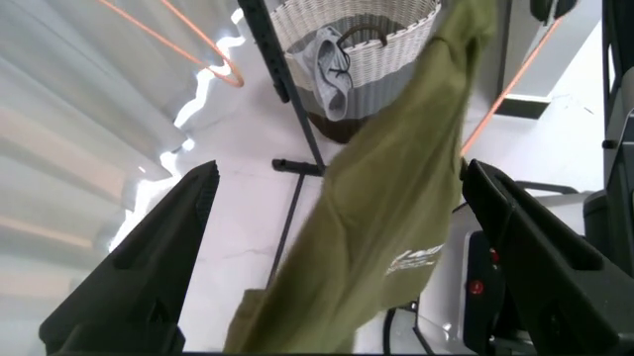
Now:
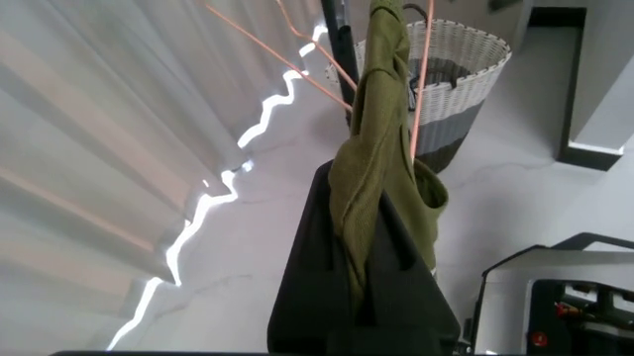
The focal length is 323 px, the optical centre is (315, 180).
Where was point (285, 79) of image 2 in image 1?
[220, 48]
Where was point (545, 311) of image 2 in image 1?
[481, 260]
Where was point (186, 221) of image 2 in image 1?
[127, 210]
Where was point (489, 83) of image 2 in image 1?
[421, 38]
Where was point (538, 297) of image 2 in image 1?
[474, 247]
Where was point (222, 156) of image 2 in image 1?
[158, 139]
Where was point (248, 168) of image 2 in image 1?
[189, 147]
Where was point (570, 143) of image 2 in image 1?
[505, 95]
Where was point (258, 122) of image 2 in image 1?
[193, 97]
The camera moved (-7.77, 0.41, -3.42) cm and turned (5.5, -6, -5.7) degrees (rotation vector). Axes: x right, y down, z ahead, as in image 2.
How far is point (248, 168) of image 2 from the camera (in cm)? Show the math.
In image 1: (189, 147)
Lens distortion: small
Corrected for the turn = (189, 147) rotated by (-5.5, 6, 5.7) degrees = (229, 168)
Disparity in x = 229 − 248 = -19 px
Pixels from centre = 229 − 315 = -86 px
Depth = (focal length × move right − pixels from centre × move ahead) ÷ disparity = (323 × (-7.77) − (-86) × (-3.42)) ÷ (-19) = (-2509.71 − 294.12) ÷ (-19) = -2803.83 ÷ (-19) = 147.6 cm
